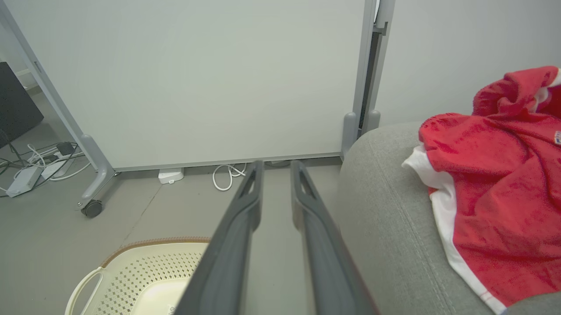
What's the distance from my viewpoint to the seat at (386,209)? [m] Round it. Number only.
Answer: 0.30
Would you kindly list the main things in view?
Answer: Red and white cloth, grey upholstered furniture, cream basket, white panels, cables, gripper fingers.
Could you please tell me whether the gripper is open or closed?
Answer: The gripper looks slightly open, with a narrow gap between its two fingers.
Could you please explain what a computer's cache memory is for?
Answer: It keeps frequently used data close to the processor so that it can be accessed faster.
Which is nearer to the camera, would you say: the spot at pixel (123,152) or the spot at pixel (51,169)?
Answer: spot at pixel (123,152)
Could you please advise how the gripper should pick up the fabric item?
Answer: Pinch a raised fold, then lift gently.
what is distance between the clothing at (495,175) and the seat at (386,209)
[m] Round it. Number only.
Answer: 0.13
